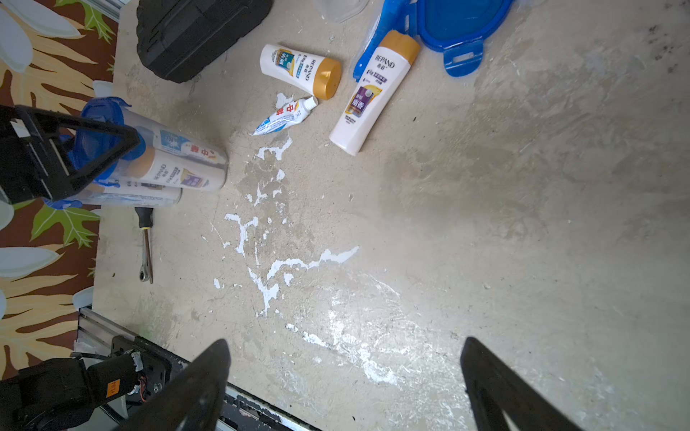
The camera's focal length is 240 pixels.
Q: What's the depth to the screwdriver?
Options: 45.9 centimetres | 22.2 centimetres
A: 45.9 centimetres
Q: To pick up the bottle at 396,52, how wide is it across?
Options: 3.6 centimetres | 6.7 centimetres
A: 3.6 centimetres
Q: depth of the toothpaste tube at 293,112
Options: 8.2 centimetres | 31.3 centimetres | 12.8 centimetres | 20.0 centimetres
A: 31.3 centimetres
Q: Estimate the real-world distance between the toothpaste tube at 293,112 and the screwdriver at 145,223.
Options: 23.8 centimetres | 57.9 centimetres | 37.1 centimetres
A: 37.1 centimetres
